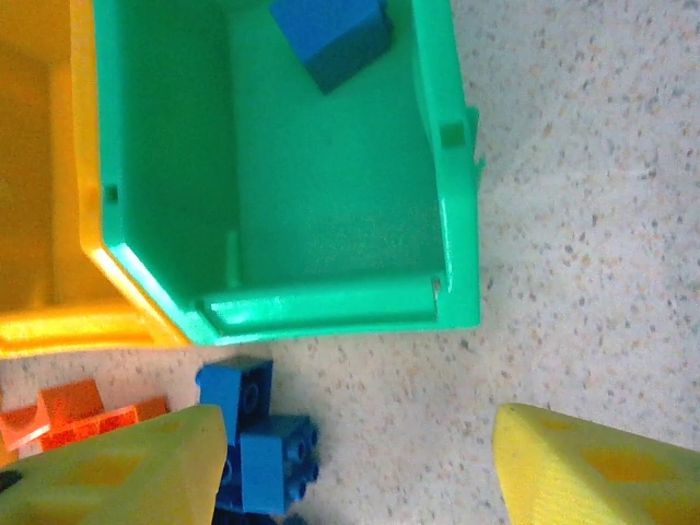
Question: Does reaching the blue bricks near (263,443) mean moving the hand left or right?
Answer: left

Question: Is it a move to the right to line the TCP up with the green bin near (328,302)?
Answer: no

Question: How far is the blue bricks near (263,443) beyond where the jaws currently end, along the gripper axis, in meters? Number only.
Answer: 0.058

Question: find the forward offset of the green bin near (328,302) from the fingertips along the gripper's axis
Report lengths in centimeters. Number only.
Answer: 6.9

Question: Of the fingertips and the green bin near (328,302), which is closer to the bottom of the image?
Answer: the fingertips

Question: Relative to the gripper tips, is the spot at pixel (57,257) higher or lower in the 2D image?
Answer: higher

